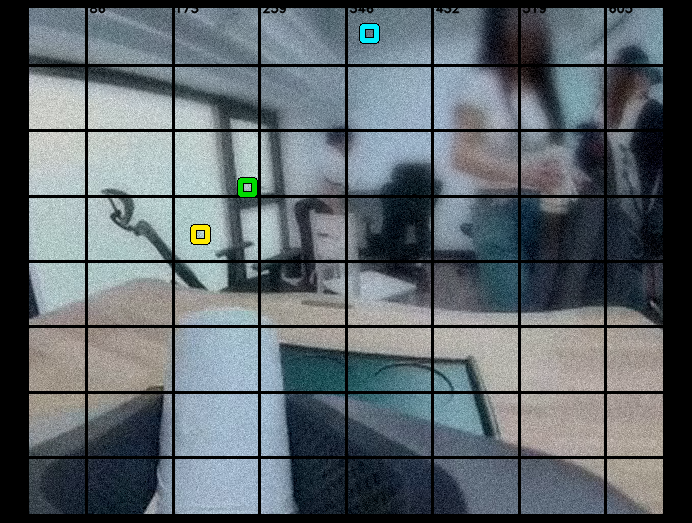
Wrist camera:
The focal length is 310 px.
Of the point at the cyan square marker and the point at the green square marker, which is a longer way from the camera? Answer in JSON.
{"value": "point at the cyan square marker"}
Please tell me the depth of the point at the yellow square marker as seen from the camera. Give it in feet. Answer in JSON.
{"value_ft": 6.6}
